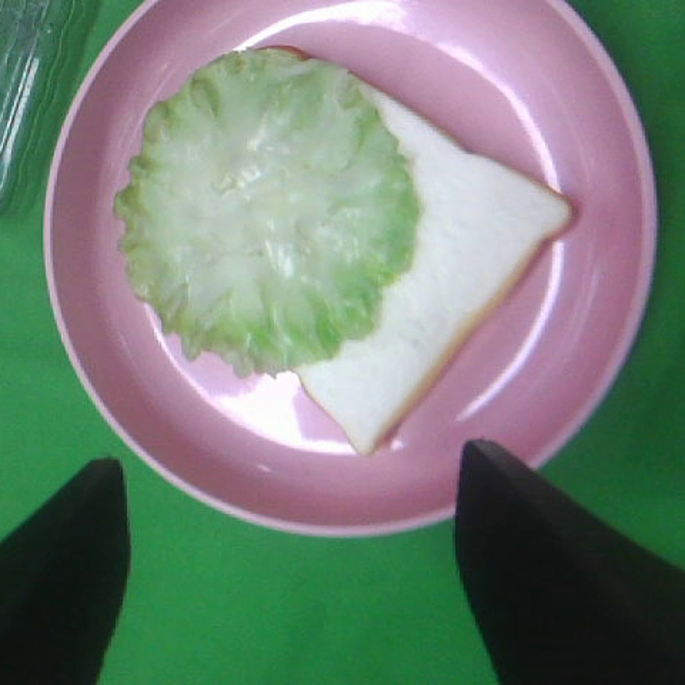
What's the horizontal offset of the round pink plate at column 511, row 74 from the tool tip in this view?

Right: 8.1cm.

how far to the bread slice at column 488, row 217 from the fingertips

14.5cm.

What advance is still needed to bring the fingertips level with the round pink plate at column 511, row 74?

15.0cm.

